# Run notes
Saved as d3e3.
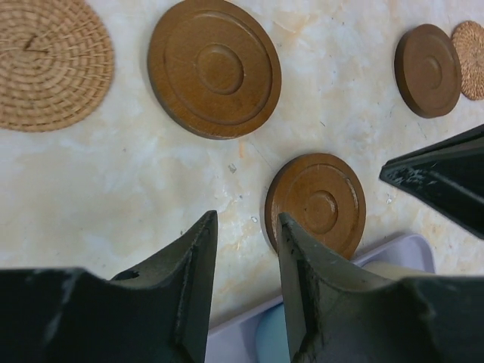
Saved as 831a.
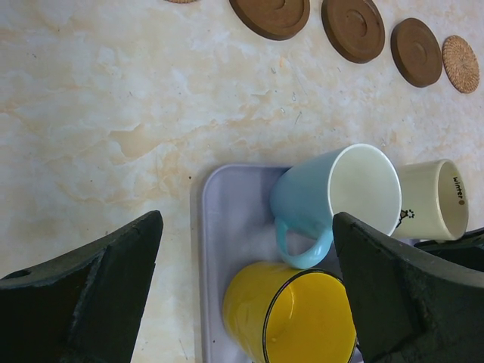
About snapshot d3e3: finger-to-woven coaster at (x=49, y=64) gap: 6.2 inches.
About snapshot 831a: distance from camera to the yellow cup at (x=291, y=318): 11.1 inches.
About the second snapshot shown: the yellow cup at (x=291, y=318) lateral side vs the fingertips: Right.
